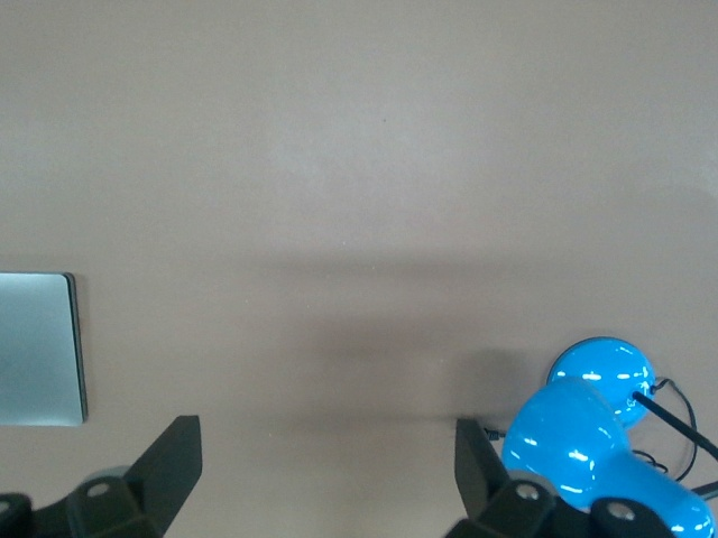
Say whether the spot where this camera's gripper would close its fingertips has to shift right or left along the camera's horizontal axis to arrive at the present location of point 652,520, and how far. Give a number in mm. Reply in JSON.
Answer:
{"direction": "right", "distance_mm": 74}

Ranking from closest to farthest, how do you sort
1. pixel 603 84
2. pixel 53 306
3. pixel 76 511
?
1. pixel 76 511
2. pixel 603 84
3. pixel 53 306

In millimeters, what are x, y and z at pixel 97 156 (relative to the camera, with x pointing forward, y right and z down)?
(540, -332, -144)

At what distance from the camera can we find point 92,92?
20.77 inches

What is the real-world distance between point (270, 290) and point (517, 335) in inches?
12.94

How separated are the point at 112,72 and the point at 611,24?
601 millimetres

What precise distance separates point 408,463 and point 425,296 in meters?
0.239

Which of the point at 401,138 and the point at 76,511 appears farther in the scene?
the point at 401,138

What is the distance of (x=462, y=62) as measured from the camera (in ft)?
1.696

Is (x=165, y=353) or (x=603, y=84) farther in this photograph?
(x=165, y=353)

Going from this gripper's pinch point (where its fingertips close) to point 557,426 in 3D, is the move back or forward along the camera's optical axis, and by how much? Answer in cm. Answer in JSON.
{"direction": "forward", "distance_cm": 18.9}

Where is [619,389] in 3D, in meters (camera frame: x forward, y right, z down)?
(0.557, 0.334, 0.154)

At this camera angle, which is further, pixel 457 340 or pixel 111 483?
pixel 457 340

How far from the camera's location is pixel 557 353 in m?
0.574

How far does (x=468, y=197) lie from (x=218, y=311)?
35.3 centimetres

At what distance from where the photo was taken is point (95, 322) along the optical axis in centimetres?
57.3

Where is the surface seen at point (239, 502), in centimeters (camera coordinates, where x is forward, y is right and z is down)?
(61.4, -17.4, 33.1)

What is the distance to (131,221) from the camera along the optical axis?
55.2cm

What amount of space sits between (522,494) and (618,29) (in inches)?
23.29

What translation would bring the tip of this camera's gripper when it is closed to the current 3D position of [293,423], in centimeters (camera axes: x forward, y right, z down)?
(43.0, -8.3, 14.9)

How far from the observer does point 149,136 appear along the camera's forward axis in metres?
0.535

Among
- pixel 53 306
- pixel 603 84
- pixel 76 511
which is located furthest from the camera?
pixel 53 306

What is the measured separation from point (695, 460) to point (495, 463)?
672 millimetres

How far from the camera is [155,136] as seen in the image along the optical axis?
1.754 feet

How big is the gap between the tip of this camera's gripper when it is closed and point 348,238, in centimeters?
40.1

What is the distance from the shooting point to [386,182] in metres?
0.541

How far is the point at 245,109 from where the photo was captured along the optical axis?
1.734 ft
